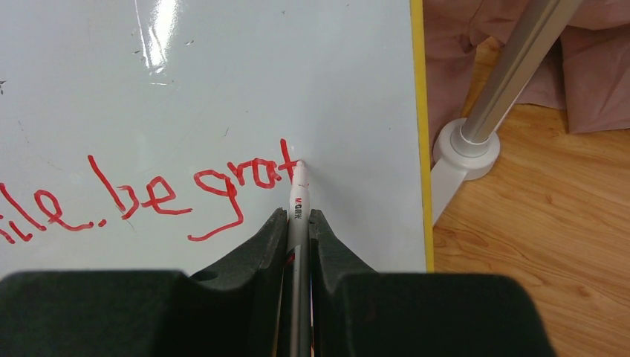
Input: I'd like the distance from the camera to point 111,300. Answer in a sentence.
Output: The distance from the camera to point 111,300 is 3.2 centimeters.
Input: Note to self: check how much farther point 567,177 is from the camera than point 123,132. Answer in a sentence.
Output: The range offset of point 567,177 beyond point 123,132 is 13.6 centimeters.
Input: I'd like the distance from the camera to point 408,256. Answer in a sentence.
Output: As far as I can tell, point 408,256 is 22.6 centimeters from the camera.
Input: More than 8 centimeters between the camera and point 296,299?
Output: Yes.
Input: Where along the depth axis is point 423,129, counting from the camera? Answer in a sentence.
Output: The distance from the camera to point 423,129 is 18.2 centimeters.
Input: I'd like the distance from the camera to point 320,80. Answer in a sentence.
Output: The camera depth at point 320,80 is 16.9 centimeters.
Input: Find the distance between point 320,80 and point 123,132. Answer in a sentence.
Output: Point 320,80 and point 123,132 are 11.1 centimeters apart.
